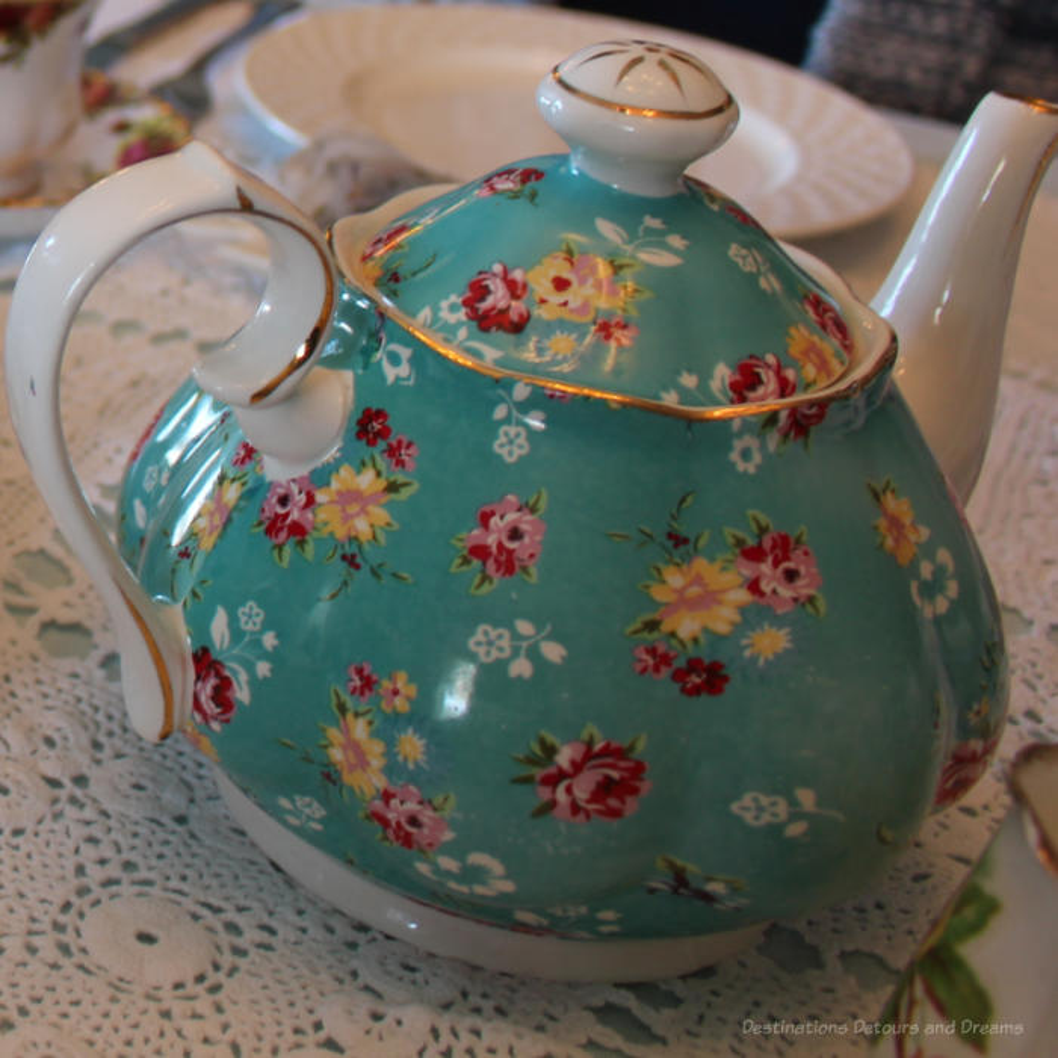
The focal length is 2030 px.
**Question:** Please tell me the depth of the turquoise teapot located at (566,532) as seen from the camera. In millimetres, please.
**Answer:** about 343 millimetres

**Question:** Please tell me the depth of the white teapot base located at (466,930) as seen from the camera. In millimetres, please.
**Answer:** about 379 millimetres

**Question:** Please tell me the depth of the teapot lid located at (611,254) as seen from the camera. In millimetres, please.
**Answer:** about 363 millimetres

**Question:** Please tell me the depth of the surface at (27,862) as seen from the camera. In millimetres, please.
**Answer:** about 388 millimetres

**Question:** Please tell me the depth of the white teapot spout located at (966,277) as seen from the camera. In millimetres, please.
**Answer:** about 423 millimetres

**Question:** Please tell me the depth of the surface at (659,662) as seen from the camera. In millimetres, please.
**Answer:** about 342 millimetres

